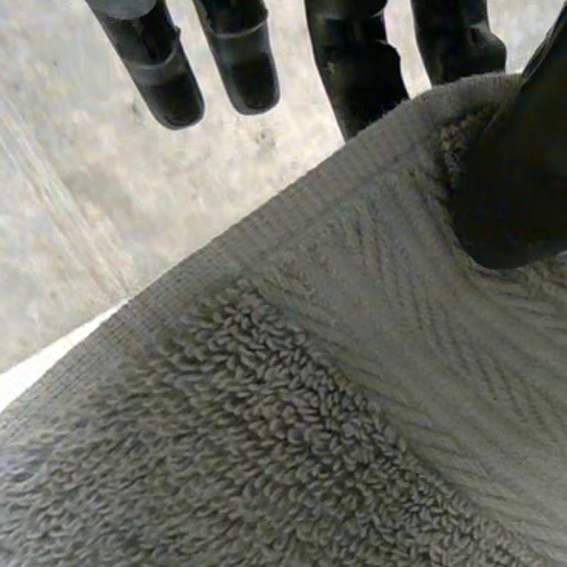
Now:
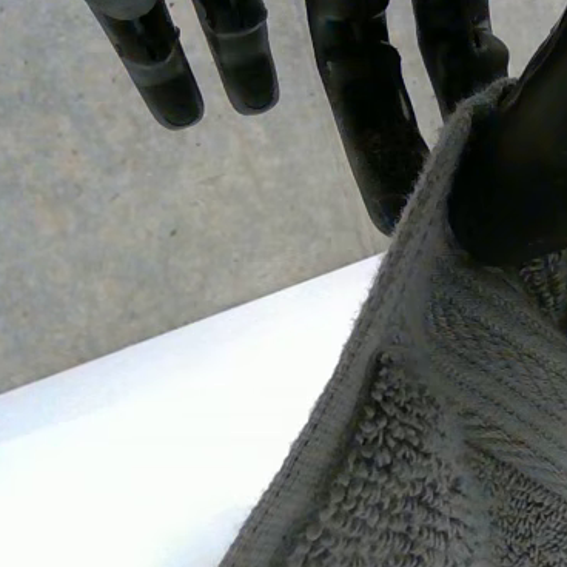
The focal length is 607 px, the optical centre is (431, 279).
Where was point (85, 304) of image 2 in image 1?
out of view
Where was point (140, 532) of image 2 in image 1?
out of view
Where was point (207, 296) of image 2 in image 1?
out of view
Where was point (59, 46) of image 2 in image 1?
out of view
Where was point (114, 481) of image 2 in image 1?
out of view
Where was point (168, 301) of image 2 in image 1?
out of view
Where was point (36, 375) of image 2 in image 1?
out of view
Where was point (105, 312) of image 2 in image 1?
out of view
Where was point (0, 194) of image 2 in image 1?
out of view
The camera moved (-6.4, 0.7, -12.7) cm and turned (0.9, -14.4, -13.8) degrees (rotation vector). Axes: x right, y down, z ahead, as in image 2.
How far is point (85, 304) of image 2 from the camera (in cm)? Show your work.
Same point in image 1: out of view, so can't triangulate
Estimated depth ≈ 61.0 cm
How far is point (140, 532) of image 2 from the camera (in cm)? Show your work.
Same point in image 1: out of view, so can't triangulate
Estimated depth ≈ 35.3 cm
